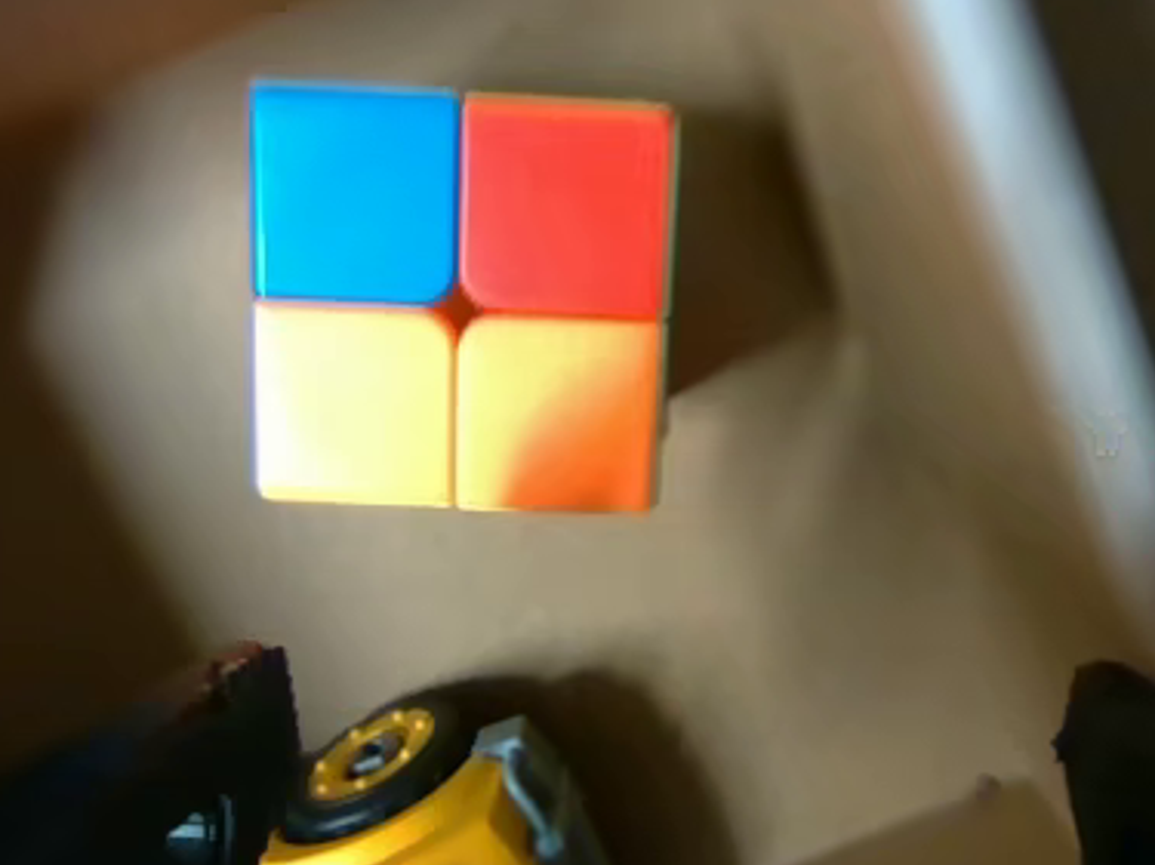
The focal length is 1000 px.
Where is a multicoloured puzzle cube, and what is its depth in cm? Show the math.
Position in the image: (466, 213)
Edges: (447, 507), (465, 95)
Apparent size = √((465 - 447)² + (507 - 95)²) = 412 px
Actual size ≈ 4.5 cm
Depth = focal length × actual size / apparent size = 1000 × 4.5 / 412 = 10.9 cm
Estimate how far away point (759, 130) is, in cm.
16.4
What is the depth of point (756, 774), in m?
0.187
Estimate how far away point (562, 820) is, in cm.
16.3
